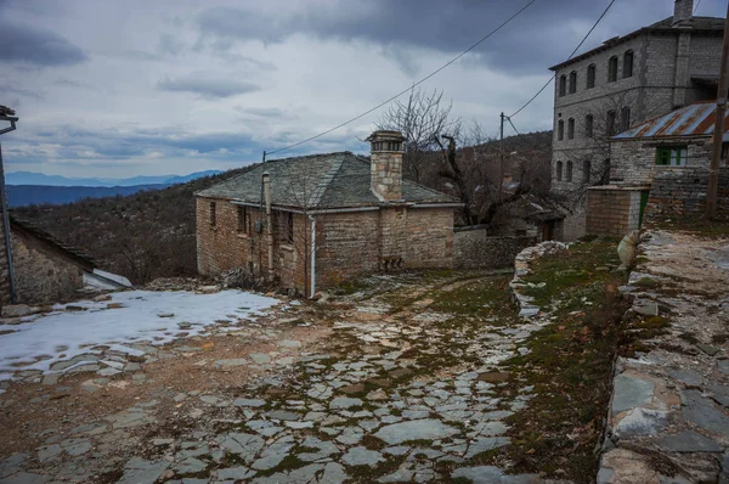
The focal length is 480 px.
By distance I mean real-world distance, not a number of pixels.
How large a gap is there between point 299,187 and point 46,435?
471 inches

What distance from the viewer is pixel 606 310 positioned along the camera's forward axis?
17.0ft

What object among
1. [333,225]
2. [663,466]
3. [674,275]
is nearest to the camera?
[663,466]

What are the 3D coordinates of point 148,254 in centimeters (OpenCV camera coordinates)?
(-1076, 64, 2378)

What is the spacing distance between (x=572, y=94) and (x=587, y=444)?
35942mm

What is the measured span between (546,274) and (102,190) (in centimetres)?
4409

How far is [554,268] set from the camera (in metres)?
10.4

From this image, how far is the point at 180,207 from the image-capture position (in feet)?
125

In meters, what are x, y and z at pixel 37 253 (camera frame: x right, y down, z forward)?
(-6.93, 0.24, 10.09)

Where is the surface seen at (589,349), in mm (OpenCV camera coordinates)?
(2162, 1031, 4570)

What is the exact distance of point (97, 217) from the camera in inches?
1484

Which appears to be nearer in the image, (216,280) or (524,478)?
(524,478)

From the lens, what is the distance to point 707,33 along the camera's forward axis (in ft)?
86.8

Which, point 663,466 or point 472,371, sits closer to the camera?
point 663,466

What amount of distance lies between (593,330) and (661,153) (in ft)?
58.7

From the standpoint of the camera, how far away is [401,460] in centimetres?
327

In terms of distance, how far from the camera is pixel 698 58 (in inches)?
1059

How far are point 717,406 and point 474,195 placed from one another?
20.5 meters

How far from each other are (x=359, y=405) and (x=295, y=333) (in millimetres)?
2596

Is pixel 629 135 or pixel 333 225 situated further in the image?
pixel 629 135

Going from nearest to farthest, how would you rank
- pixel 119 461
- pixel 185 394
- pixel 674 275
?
pixel 119 461
pixel 185 394
pixel 674 275

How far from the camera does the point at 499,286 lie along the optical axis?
11.2 meters

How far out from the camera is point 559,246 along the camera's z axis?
43.5 feet
